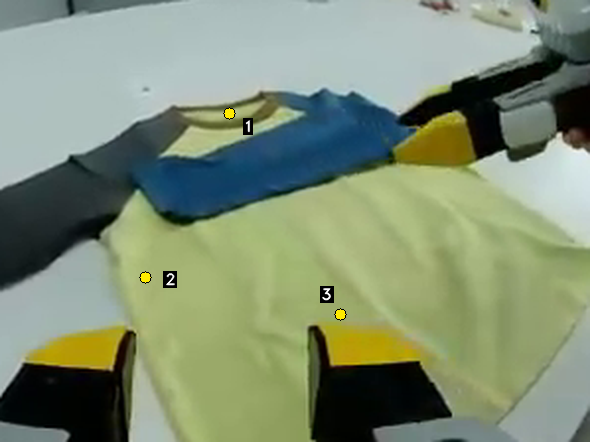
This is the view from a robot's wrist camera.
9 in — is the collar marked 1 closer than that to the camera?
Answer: No.
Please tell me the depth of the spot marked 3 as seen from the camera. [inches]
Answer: Around 10.6 in.
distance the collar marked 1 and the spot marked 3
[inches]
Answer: Around 11.5 in.
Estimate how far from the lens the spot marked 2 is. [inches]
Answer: Around 10.6 in.
